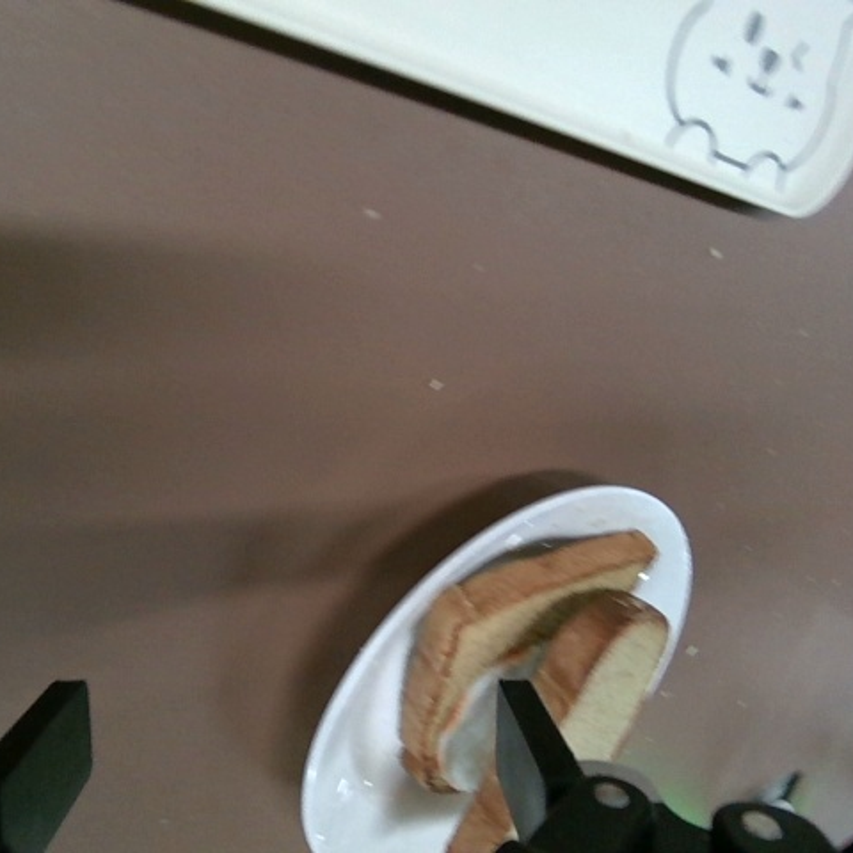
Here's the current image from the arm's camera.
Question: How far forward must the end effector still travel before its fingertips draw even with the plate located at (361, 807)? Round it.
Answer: I'd say 0.14 metres.

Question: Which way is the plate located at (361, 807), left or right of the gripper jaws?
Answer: I'd say right.

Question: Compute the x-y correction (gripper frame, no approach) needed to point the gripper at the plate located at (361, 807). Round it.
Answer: The gripper should go 0.02 metres right and 0.12 metres down.

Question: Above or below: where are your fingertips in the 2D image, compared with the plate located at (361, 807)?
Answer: In the 2D image, the fingertips are above the plate located at (361, 807).

